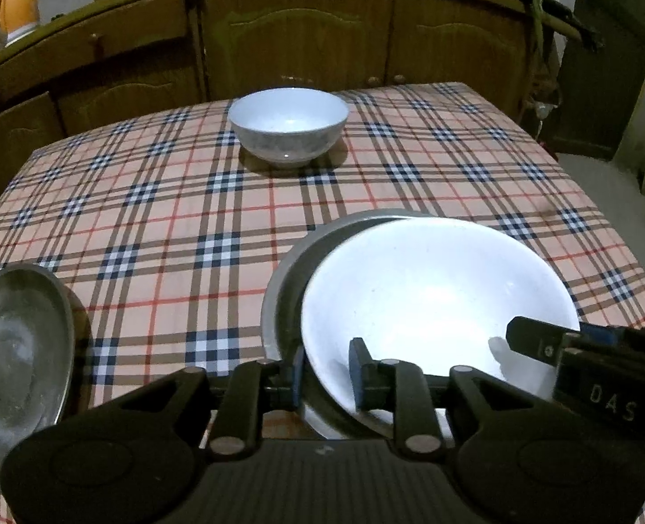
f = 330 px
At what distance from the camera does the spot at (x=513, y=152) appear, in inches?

Around 14.9 inches.

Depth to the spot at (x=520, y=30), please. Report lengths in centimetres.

Around 47.2 centimetres.

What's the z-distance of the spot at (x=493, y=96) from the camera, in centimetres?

Around 59.7 centimetres.

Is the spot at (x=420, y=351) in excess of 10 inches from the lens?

No.

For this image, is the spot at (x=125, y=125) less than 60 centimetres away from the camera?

Yes.

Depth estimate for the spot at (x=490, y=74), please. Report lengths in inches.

Around 22.0 inches.

